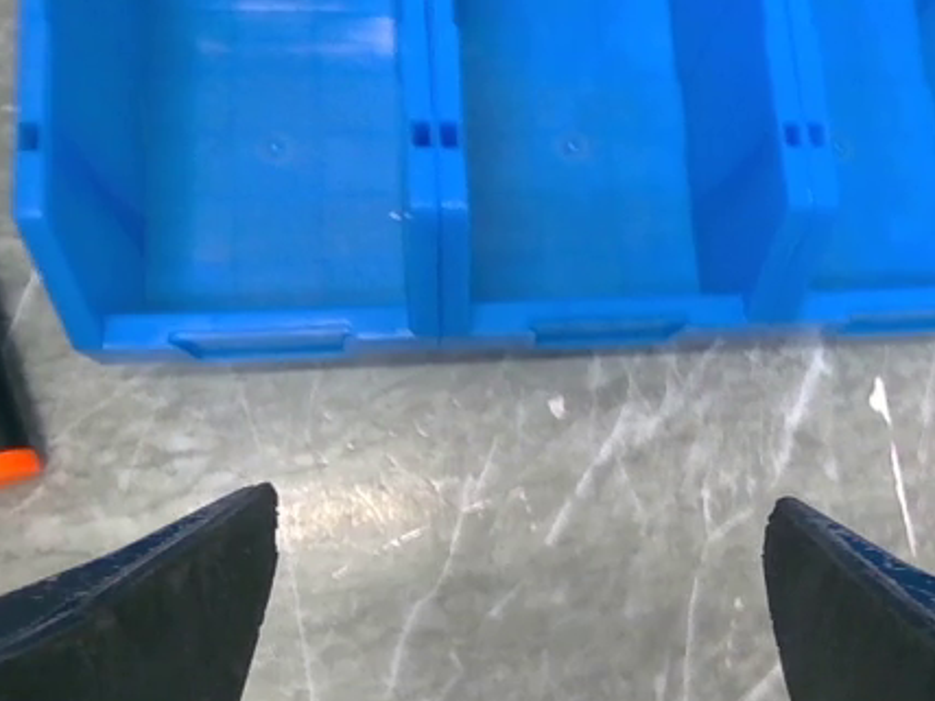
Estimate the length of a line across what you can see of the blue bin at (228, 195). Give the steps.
True size ~ 14.8 cm
Opposite edges: (20, 119), (429, 119)
Size in pixels = 429 - 20 = 409 px
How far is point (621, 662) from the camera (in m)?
0.419
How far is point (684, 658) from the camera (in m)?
0.424
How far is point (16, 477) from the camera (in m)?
0.371
